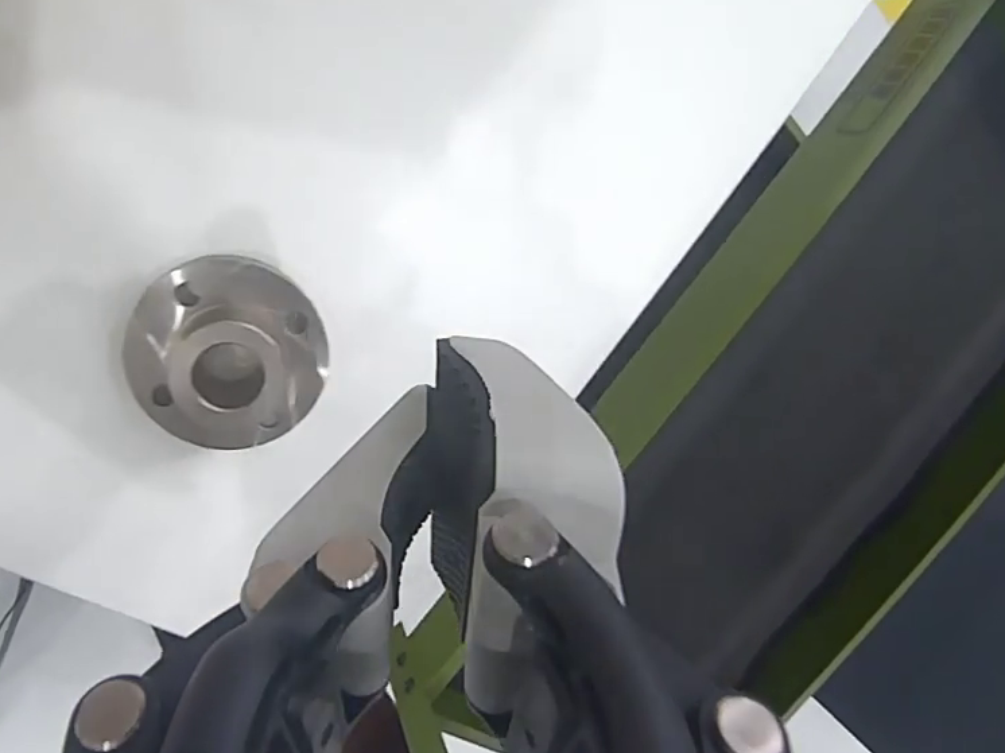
Operator: Judging by the image, how wide do you think the round metal flange at <225, 353> is?
Options: 54 mm | 156 mm | 92 mm
Robot: 54 mm
